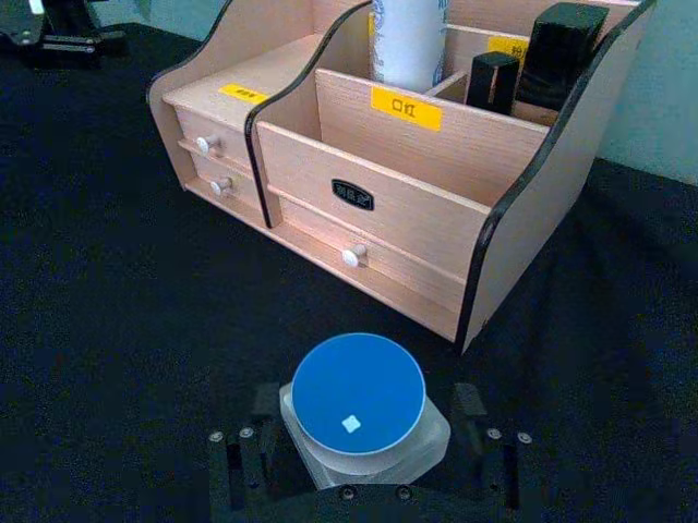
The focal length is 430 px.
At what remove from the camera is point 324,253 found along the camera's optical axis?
0.298 meters

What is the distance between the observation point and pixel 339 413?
162 mm

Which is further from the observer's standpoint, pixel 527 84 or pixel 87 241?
pixel 87 241

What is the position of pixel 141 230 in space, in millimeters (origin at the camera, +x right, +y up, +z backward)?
(-163, 25, -340)

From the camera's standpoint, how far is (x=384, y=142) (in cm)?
28.1

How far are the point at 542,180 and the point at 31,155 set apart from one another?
1.607 ft

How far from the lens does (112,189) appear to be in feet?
1.271

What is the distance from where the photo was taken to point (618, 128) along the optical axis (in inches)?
14.49

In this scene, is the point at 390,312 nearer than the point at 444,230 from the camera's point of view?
No

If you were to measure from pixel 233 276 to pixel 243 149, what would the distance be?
0.088 meters

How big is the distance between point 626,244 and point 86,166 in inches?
18.64

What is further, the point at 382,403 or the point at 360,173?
the point at 360,173

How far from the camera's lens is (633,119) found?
356 mm

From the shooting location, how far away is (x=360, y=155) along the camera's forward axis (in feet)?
0.994

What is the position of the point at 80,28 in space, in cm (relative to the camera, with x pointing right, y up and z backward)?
(-54.1, 47.5, -86.6)

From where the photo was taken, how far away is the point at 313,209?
0.907 feet

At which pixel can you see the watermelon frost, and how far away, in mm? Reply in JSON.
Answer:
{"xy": [359, 381], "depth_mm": 171}

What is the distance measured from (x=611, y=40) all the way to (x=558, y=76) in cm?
2.8
